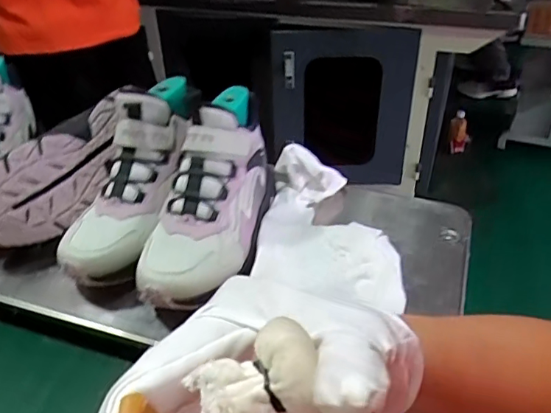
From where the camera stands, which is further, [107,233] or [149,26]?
[149,26]

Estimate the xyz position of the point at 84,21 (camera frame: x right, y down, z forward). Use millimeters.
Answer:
(-397, -385, 1081)

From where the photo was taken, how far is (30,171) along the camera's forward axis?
51.8 cm

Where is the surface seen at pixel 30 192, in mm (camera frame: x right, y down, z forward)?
(-245, -14, 521)

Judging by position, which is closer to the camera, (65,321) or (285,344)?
(285,344)

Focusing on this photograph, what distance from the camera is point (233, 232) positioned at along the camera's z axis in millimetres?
491

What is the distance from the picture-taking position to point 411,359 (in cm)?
22.4

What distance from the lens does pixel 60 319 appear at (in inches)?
19.02

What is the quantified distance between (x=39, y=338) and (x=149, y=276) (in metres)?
0.15

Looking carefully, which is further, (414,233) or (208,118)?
(414,233)

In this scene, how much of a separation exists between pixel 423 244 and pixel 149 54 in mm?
1406

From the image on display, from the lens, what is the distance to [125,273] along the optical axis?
1.589 ft

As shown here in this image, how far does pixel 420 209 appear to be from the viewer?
1.959ft

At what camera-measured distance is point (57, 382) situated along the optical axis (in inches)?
18.20

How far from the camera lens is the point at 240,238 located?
49.5 cm

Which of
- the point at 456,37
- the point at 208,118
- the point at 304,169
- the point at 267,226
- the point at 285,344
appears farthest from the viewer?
the point at 456,37

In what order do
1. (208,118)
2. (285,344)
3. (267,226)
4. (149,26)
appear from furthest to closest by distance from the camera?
(149,26) → (267,226) → (208,118) → (285,344)

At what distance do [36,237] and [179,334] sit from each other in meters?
0.41

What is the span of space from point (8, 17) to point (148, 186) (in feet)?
2.57

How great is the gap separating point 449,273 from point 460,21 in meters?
1.10

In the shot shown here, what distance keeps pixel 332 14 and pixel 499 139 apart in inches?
41.99

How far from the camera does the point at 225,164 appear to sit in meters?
0.49

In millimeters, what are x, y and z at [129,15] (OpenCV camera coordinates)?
(-325, -423, 1156)
